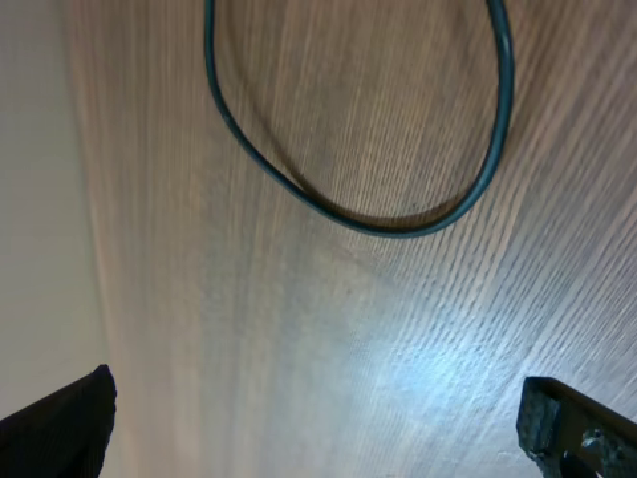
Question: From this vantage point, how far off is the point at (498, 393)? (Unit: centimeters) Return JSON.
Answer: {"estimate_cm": 20.7}

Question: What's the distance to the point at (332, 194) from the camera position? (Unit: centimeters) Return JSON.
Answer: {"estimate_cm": 23.3}

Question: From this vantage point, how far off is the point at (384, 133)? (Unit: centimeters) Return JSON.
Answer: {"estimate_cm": 20.2}

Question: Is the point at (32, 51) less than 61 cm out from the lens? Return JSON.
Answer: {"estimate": true}

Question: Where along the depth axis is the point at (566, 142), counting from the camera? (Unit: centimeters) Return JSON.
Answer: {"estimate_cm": 15.6}

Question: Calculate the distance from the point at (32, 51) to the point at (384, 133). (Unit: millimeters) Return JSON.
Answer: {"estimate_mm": 325}

